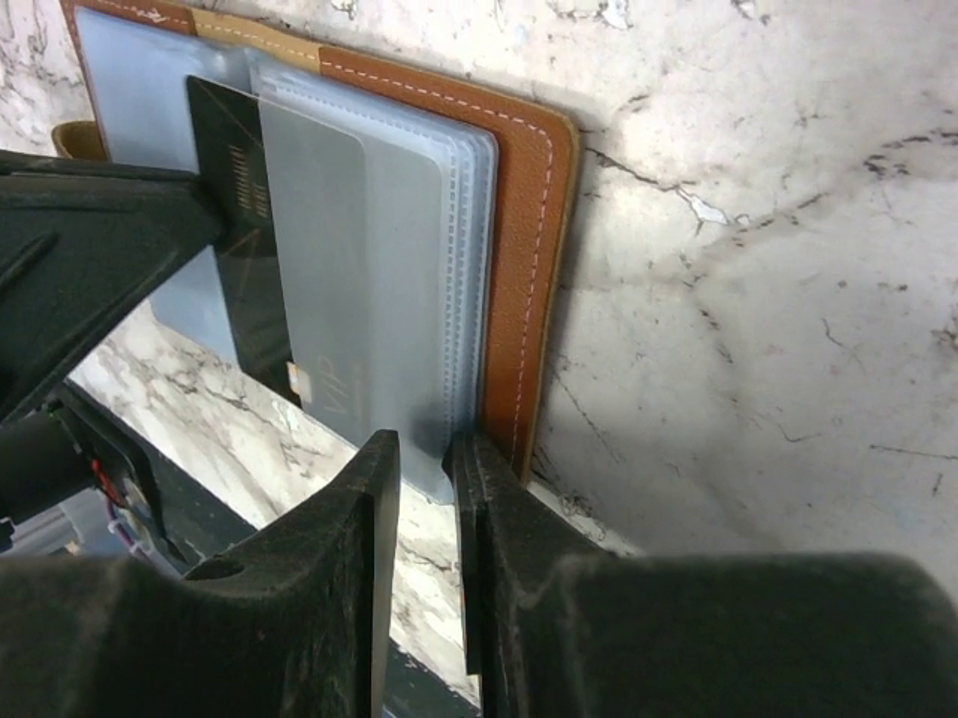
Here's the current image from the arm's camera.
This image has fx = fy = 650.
If the goal is alignment with the brown card holder at (536, 133), is the correct sideways move for the gripper right or left?
Right
which way from the jaws is the black credit card in the image, right or left?
Left
